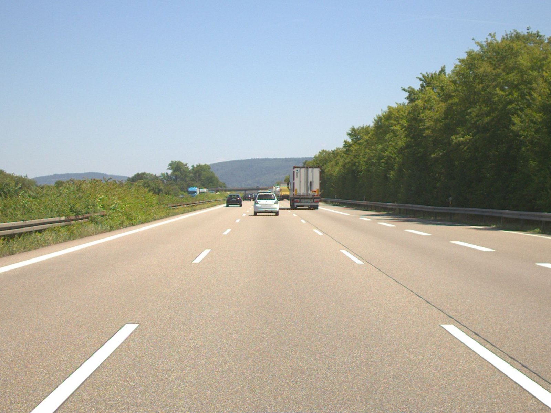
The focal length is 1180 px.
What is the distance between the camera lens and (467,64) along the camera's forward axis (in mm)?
68662

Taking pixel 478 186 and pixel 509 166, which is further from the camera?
pixel 478 186

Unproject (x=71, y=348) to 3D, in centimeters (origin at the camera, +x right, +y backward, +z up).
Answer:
(-198, -1146, -137)

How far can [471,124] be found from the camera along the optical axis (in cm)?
6433

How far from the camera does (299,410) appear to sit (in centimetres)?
824

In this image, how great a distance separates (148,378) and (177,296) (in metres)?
7.59

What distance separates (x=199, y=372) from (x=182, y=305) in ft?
19.9

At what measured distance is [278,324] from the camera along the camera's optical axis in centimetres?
1378

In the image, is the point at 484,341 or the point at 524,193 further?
the point at 524,193

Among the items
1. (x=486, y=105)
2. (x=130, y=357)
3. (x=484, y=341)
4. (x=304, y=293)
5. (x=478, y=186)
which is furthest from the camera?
(x=478, y=186)

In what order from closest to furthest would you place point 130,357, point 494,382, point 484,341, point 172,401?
1. point 172,401
2. point 494,382
3. point 130,357
4. point 484,341

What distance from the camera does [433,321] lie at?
553 inches

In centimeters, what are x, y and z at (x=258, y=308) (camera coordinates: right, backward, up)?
(-22, -1556, -133)

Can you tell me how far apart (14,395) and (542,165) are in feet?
148

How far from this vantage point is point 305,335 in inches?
497

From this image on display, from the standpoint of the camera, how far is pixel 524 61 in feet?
184

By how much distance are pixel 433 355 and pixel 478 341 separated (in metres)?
1.30

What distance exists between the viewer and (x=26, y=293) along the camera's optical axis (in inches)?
694

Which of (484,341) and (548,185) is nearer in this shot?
(484,341)

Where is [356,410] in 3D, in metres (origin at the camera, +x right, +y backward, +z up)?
(0.57, -8.29, -1.42)

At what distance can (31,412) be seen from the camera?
811 centimetres

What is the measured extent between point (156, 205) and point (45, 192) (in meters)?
18.8

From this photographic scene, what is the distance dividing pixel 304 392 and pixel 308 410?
68 cm
